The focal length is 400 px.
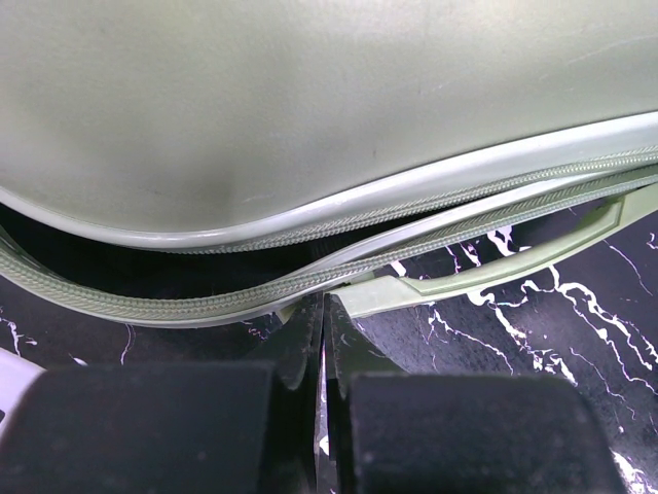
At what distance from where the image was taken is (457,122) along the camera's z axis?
117 mm

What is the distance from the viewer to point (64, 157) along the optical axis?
3.71 inches

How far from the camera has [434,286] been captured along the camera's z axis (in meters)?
0.169

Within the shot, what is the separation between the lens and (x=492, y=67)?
108 mm

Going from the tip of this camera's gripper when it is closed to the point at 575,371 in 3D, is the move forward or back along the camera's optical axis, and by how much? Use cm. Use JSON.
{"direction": "forward", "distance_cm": 10.6}

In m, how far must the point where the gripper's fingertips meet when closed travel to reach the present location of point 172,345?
0.114

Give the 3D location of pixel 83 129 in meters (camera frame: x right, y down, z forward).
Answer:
(-0.057, -0.028, 0.091)

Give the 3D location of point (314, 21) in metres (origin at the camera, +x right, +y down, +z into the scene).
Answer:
(-0.004, -0.053, 0.092)

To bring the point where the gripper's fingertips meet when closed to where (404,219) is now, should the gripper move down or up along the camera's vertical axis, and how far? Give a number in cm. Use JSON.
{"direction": "up", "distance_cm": 3.0}

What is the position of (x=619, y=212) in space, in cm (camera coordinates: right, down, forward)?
(14.4, -1.9, 19.7)

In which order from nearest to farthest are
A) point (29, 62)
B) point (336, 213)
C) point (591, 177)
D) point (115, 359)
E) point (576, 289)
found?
point (29, 62) → point (336, 213) → point (591, 177) → point (115, 359) → point (576, 289)

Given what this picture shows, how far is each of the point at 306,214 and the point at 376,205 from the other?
24 millimetres

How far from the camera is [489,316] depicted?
0.253m

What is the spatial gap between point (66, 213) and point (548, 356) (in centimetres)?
26.8

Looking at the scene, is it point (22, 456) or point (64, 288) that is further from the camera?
point (64, 288)

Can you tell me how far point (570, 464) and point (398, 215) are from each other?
11.2cm

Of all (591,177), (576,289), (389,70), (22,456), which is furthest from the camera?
(576,289)

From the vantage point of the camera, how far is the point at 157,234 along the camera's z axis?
113 millimetres

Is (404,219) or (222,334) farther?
(222,334)

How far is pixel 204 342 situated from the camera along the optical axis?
0.221 metres

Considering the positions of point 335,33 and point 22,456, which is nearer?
point 22,456

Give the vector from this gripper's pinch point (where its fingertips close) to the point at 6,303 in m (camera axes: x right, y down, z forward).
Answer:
(-0.169, 0.008, 0.060)

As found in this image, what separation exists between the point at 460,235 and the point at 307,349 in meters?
0.085

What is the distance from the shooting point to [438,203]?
0.140m

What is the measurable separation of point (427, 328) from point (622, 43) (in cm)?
17.2

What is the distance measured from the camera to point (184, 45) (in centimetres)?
8.7

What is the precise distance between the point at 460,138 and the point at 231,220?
0.239 feet
